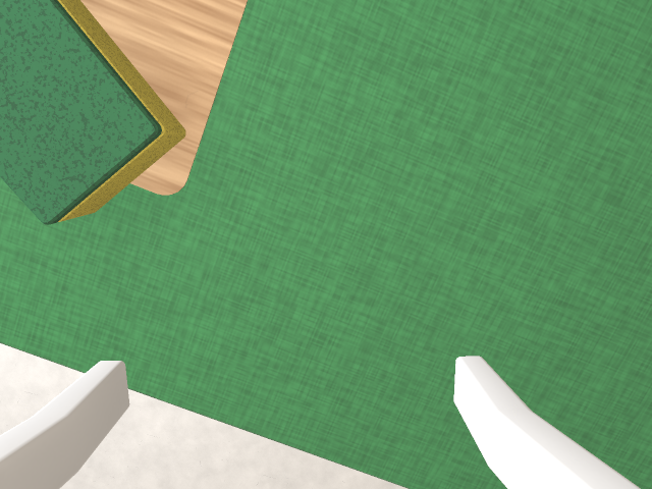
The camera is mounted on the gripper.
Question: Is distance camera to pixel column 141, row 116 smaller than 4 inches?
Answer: no

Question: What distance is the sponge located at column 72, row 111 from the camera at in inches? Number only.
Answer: 6.6

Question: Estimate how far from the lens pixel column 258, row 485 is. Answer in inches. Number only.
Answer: 46.9

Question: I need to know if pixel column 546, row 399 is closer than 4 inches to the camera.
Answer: no

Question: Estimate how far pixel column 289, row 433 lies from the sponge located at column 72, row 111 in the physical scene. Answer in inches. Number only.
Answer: 7.2

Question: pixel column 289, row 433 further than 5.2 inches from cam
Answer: yes

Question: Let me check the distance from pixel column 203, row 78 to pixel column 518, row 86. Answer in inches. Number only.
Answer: 5.6

